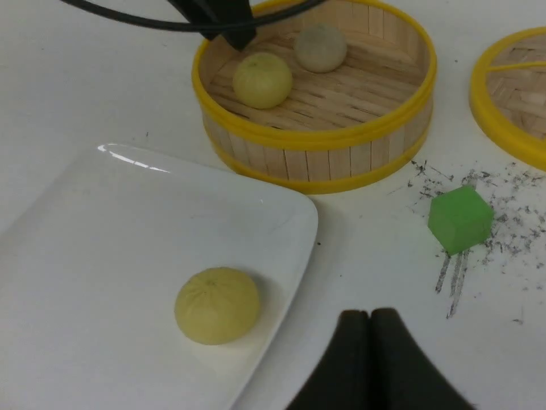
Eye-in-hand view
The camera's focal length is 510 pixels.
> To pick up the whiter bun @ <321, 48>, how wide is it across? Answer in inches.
2.1 in
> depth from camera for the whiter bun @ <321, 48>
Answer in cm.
50.0 cm
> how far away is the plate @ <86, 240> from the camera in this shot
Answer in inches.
16.5 in
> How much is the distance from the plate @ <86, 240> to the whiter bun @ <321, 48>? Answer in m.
0.272 m
